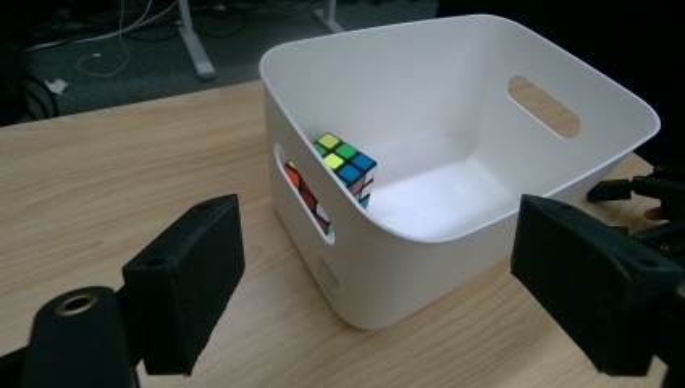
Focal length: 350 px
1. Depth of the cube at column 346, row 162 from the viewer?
30.1 cm
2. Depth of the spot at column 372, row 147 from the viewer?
38.2 cm
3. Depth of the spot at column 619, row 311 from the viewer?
6.4 cm
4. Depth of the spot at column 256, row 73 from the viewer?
156.2 cm
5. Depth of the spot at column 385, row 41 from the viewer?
29.5 cm
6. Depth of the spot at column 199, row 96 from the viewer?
42.7 cm
